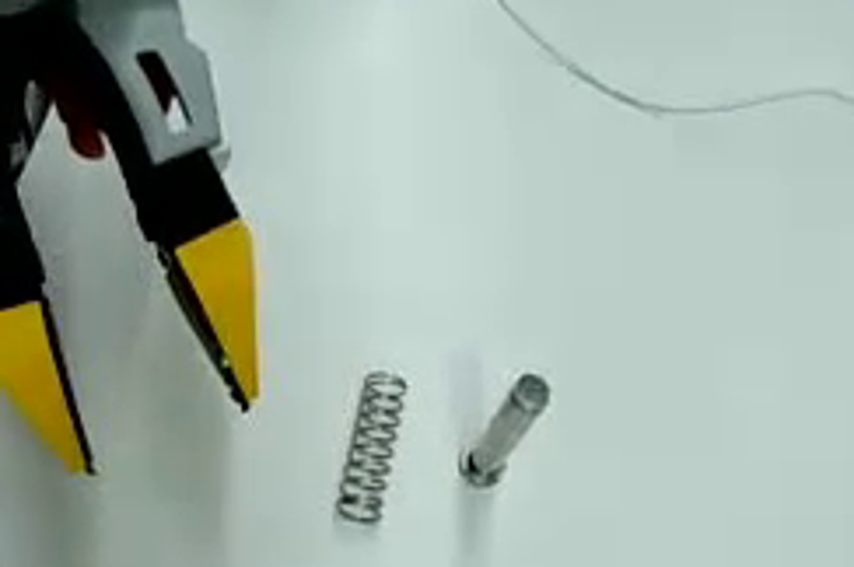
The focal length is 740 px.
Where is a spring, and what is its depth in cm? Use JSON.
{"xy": [379, 418], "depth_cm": 26.0}
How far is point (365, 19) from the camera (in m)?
0.39
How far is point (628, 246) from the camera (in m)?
0.32
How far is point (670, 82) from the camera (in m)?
0.39
